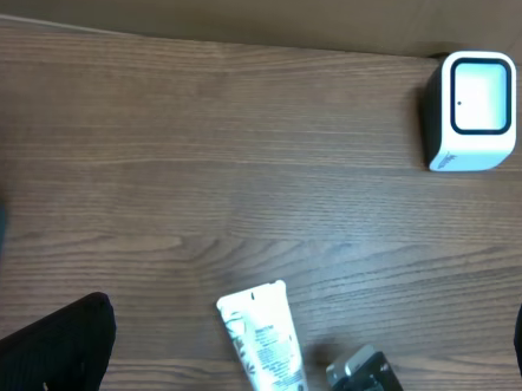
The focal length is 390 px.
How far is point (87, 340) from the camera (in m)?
0.086
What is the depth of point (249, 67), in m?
0.490
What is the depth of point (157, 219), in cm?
42.3
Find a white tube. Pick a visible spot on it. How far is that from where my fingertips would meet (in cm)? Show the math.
Where the fingertips would meet: at (306, 315), depth ≈ 9.5 cm
White tube: at (253, 308), depth ≈ 37.4 cm
Forward = object depth - fingertip depth = 37.4 - 9.5 = 27.9 cm
Right of the fingertips ≈ -5.4 cm
Down from the fingertips ≈ 9.2 cm
Distance = sqrt(forward^2 + right^2 + down^2) = sqrt(27.9^2 + (-5.4)^2 + 9.2^2) = 29.9 cm
